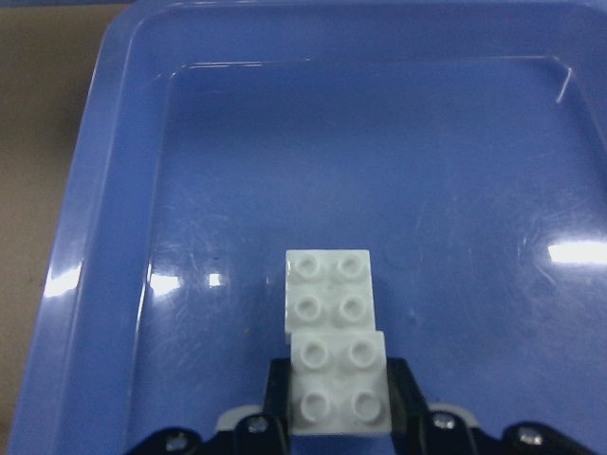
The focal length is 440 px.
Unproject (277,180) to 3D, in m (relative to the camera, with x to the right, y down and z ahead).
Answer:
(-0.013, -0.022, 0.207)

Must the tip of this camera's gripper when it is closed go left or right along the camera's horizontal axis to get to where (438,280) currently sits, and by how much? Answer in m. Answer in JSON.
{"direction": "right", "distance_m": 0.044}

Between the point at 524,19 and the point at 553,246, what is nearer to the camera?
the point at 553,246

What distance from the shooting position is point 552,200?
0.202 metres

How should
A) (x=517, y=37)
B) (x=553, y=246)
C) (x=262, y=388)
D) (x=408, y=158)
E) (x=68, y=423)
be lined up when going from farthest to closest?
1. (x=517, y=37)
2. (x=408, y=158)
3. (x=553, y=246)
4. (x=262, y=388)
5. (x=68, y=423)

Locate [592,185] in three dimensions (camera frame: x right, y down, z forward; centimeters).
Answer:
(13.4, -2.0, 20.6)

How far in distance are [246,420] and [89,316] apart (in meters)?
0.072

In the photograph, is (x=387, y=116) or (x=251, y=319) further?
(x=387, y=116)

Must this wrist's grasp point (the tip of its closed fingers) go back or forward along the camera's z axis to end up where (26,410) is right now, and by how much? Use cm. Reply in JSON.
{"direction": "back", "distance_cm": 2.9}

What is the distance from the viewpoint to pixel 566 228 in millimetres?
195

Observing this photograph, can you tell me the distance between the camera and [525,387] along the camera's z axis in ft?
0.542

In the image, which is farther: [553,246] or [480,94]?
[480,94]

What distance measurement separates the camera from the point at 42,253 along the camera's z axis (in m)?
0.192

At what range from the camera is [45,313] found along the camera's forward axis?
0.144 m

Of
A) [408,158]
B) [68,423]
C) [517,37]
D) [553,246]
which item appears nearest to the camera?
[68,423]

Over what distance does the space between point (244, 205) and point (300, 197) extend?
2.6cm

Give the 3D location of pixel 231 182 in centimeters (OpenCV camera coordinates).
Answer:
(-3.4, -2.1, 20.6)

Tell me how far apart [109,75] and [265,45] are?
0.082 metres

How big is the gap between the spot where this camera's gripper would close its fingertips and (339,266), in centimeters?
4.3

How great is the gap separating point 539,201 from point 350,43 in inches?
4.91

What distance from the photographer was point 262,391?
0.164 m

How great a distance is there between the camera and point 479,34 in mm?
235

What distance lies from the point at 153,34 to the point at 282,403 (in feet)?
0.607

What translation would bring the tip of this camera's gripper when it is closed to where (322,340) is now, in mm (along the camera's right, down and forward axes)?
(-6, -19, -10)

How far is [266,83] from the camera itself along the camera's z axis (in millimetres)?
235

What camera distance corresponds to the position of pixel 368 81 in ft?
0.772

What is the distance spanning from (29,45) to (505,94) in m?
0.266
